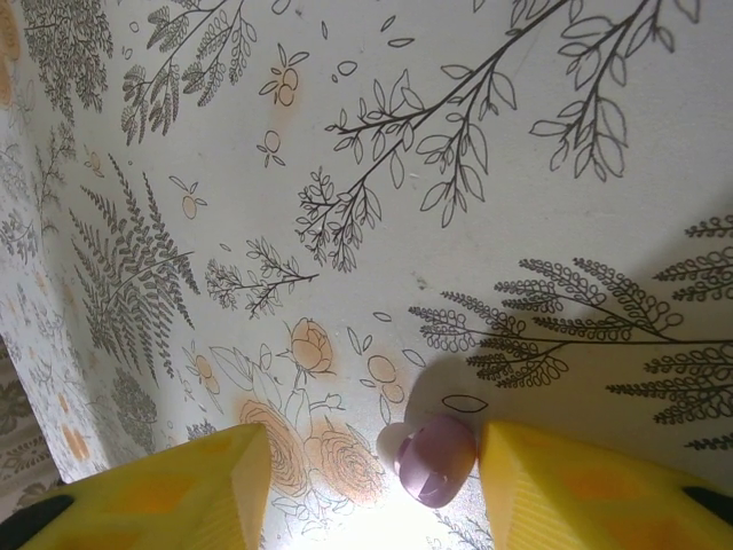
In this image, the depth of the spot at (406, 218) is roughly 9 cm.
Compared with the spot at (701, 236), the spot at (89, 275) is farther from the lens by 18 cm.
The spot at (152, 133) is more remote from the camera than the spot at (457, 228) by 6 cm.
Looking through the camera, the spot at (269, 180) is about 12 cm away.
A string stretched from the spot at (457, 228) to the spot at (269, 180) would measure 6 cm.
From the viewpoint of this photo, the spot at (460, 327) is 9 cm away.
